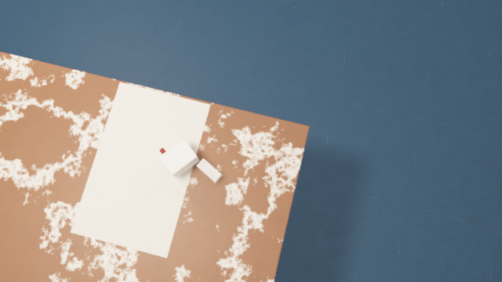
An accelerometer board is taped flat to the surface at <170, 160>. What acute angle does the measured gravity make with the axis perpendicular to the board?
Roughly 0 degrees.
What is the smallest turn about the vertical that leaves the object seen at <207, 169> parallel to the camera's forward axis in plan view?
Roughly 50 degrees.
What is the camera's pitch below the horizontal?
Roughly 78 degrees.
